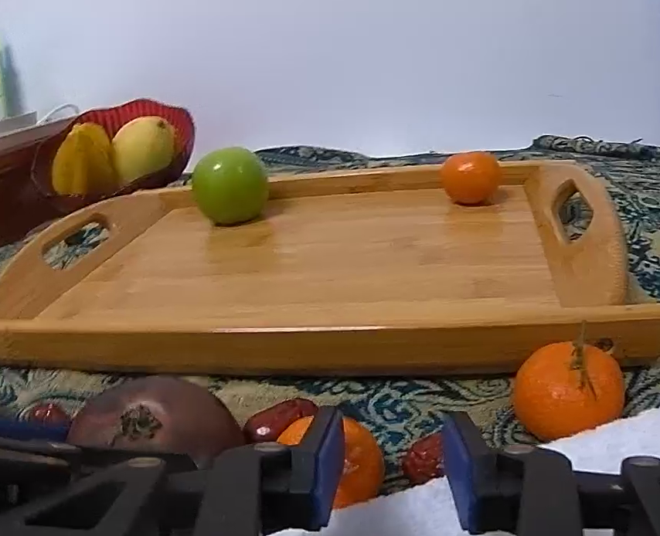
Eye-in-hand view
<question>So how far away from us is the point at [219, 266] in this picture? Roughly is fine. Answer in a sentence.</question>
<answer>The point at [219, 266] sits 36 centimeters from the camera.</answer>
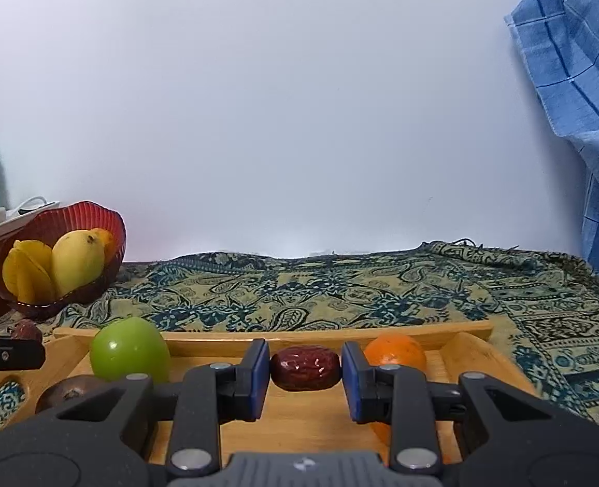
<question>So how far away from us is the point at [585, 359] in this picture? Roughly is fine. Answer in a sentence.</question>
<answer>The point at [585, 359] sits 24 centimeters from the camera.</answer>
